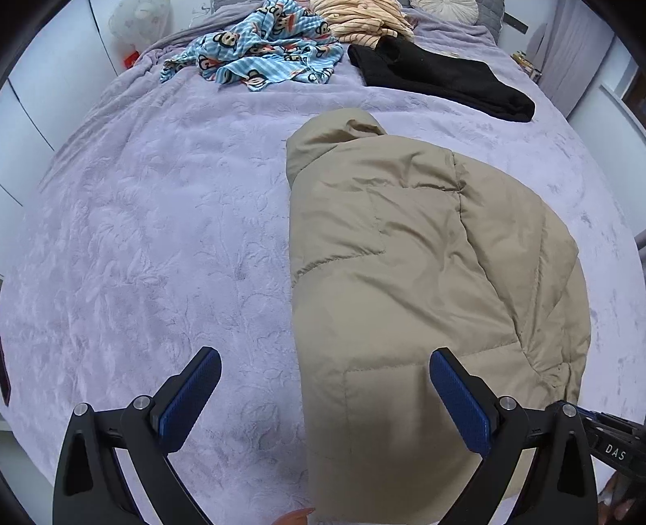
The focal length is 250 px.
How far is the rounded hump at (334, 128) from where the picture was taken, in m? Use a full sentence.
The camera sees the rounded hump at (334, 128) at a depth of 0.203 m.
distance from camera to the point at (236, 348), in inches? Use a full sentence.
Along the camera's viewing axis, the point at (236, 348) is 9.1 in out.
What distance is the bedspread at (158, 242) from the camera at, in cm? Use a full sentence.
The bedspread at (158, 242) is at a depth of 27.6 cm.
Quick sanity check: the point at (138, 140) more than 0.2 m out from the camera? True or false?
true
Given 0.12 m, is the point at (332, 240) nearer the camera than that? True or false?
false
